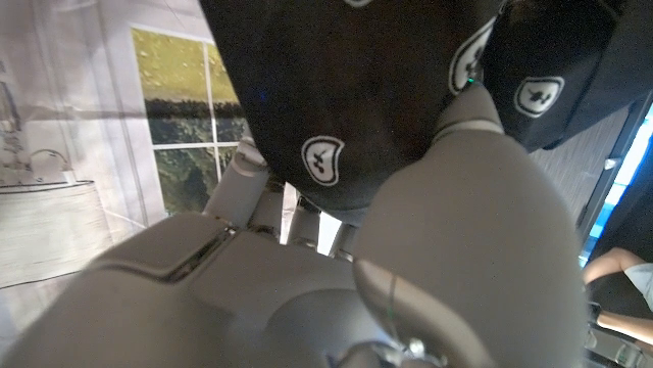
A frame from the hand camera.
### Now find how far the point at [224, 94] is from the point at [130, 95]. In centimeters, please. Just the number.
10.8

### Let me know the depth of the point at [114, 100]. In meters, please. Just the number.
0.267

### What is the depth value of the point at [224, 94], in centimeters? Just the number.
33.2

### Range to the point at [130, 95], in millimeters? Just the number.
274

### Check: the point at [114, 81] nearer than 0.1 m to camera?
no

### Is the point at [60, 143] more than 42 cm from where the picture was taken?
no

